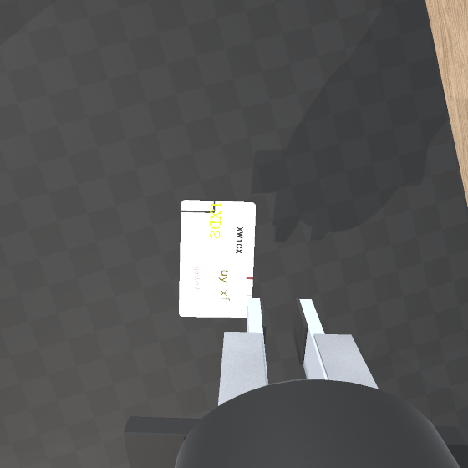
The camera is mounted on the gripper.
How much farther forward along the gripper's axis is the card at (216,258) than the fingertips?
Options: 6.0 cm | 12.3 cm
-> 6.0 cm
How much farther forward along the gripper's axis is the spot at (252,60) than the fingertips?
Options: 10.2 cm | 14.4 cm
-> 10.2 cm
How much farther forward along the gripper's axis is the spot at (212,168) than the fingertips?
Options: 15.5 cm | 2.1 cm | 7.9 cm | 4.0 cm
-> 7.9 cm
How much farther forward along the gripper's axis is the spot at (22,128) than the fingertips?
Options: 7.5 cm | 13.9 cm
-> 7.5 cm
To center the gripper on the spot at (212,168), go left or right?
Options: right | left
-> left
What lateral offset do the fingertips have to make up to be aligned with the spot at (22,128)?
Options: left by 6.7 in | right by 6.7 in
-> left by 6.7 in
